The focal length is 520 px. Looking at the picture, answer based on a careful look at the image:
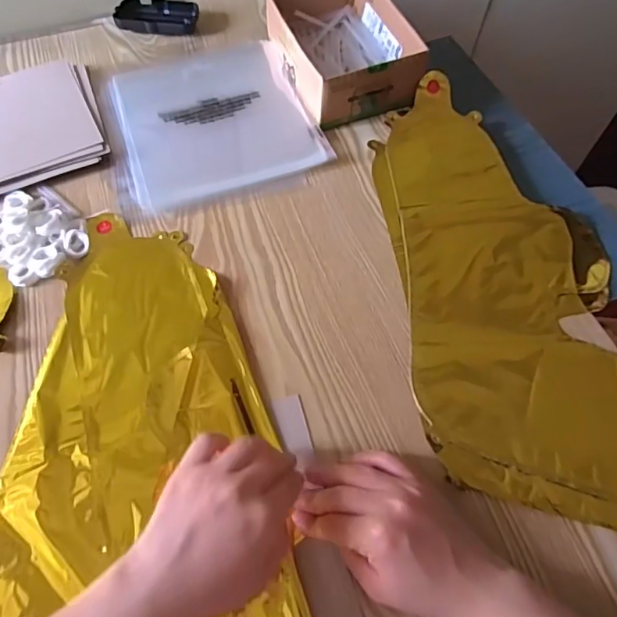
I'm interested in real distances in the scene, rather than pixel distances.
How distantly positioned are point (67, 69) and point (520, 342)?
58.8 cm

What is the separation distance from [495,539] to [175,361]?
27.2cm

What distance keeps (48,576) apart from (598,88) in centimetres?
151.8

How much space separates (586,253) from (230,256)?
344 mm

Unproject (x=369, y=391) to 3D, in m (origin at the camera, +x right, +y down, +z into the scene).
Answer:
(0.047, 0.065, 0.442)

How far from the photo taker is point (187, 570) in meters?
0.304

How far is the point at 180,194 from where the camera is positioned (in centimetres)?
52.9

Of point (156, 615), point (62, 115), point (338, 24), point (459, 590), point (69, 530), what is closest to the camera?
point (156, 615)

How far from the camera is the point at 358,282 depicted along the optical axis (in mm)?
488

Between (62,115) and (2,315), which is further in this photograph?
(62,115)

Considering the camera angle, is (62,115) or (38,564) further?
(62,115)

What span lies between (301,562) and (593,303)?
1.095ft

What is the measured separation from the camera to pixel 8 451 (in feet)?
1.336

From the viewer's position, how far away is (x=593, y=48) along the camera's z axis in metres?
1.319

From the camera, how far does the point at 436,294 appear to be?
47.9 centimetres

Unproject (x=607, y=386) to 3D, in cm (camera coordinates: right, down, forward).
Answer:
(23.4, 5.8, 45.0)

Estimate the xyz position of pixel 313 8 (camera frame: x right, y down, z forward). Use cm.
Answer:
(0.5, -37.7, 61.9)

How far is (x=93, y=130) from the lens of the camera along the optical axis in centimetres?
54.7

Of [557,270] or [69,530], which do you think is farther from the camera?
[557,270]

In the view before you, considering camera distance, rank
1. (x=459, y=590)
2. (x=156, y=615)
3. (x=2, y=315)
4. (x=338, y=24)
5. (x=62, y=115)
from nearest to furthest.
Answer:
(x=156, y=615) < (x=459, y=590) < (x=2, y=315) < (x=62, y=115) < (x=338, y=24)

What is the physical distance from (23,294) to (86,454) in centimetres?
16.9

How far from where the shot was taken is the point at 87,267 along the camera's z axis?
48.1cm

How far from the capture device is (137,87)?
1.903 feet
